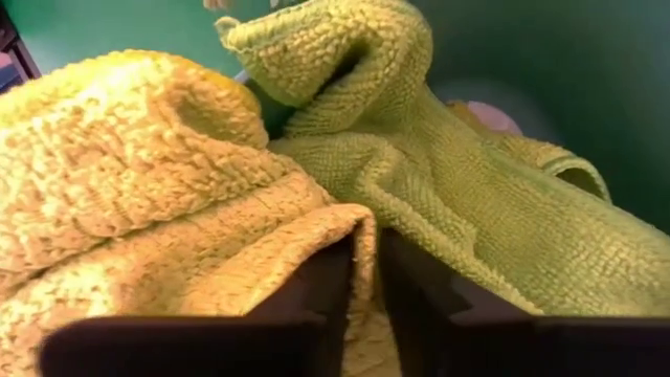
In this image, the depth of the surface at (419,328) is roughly 0.074m.
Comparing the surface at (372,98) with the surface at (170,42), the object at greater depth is the surface at (170,42).
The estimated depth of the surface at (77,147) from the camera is 0.069m.
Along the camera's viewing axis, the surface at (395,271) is 0.084m out.
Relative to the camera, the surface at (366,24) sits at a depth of 0.092m.
